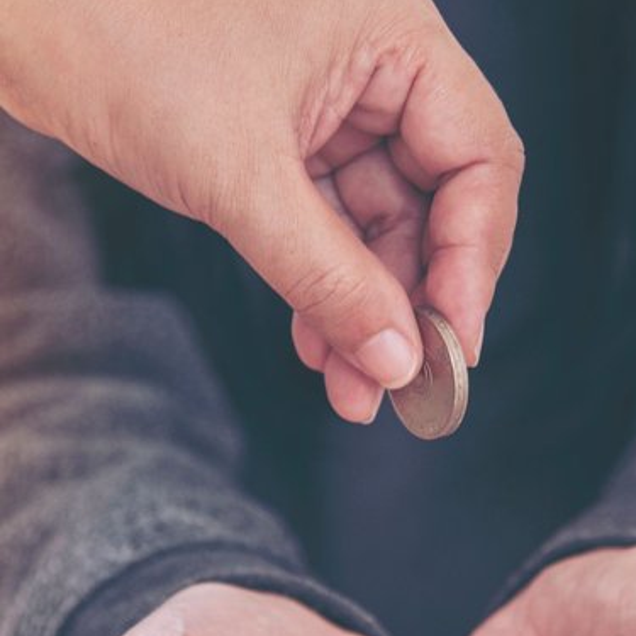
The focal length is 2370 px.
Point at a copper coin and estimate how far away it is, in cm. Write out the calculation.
Pixel: (435, 382)
Endpoints: (428, 438), (441, 316)
Size in pixels = √((441 − 428)² + (438 − 316)²) = 123 px
Real size ≈ 2.5 cm
Distance = focal length × real size ÷ size in pixels = 2370 × 2.5 ÷ 123 = 48.2 cm
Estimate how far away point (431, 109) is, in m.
0.496
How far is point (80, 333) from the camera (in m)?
0.661
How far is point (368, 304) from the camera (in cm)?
46.6
